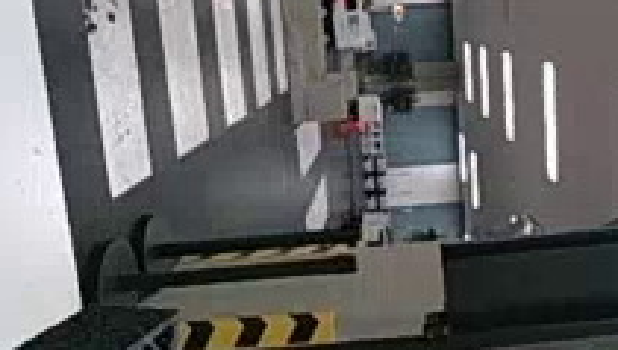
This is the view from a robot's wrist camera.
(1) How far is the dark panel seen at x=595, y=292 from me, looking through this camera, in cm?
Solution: Roughly 153.1 cm.
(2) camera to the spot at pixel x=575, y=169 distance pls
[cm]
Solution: Roughly 554.1 cm.
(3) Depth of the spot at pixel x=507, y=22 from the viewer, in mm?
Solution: Roughly 8166 mm.
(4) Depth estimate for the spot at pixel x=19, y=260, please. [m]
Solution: Roughly 0.602 m.
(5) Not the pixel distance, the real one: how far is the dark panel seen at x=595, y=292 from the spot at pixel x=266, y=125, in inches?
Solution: Roughly 156.4 in.
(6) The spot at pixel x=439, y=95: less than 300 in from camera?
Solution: No.
